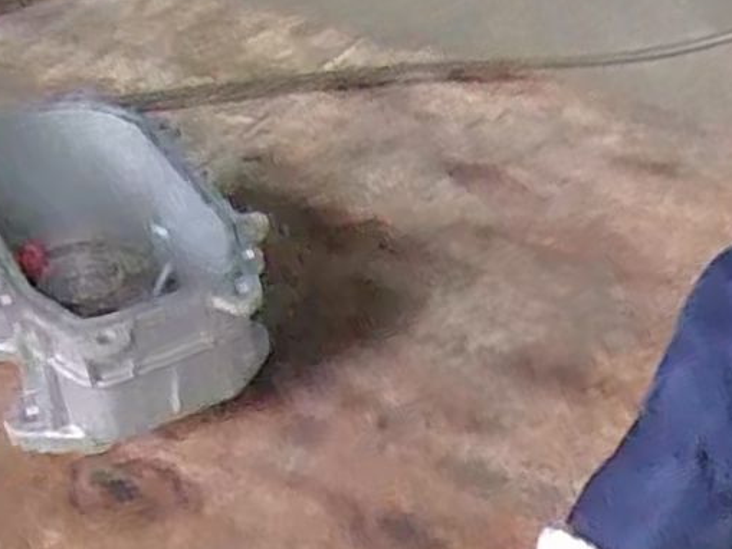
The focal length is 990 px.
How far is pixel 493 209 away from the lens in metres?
0.871

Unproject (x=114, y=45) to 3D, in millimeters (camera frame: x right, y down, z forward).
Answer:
(-279, -255, 1126)

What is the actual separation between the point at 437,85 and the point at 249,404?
47.9 centimetres

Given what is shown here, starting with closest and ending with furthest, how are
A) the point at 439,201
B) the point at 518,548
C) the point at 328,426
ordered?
the point at 518,548
the point at 328,426
the point at 439,201

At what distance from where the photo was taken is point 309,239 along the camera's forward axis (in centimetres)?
82.8

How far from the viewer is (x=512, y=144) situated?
95.3cm

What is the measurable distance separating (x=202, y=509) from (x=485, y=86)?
58.0cm

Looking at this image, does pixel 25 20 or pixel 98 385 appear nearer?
pixel 98 385

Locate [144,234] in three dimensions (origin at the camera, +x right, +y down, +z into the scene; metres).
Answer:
(-0.166, -0.030, 0.762)

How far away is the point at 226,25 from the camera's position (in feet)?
3.791

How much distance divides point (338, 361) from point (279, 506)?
5.38 inches

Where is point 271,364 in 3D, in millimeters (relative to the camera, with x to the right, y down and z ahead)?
(-67, 64, 710)

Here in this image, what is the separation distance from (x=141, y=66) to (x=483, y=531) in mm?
679

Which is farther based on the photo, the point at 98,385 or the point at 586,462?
the point at 586,462

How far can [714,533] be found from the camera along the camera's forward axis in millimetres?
349

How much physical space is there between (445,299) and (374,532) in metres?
0.227

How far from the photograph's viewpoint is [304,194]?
884 millimetres

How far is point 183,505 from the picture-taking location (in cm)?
61.7

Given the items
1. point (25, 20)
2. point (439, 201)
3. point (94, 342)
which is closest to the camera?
point (94, 342)

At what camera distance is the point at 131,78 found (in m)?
1.066

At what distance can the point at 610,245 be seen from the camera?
826 mm

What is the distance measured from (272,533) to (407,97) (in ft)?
1.792

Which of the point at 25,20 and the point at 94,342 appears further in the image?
the point at 25,20
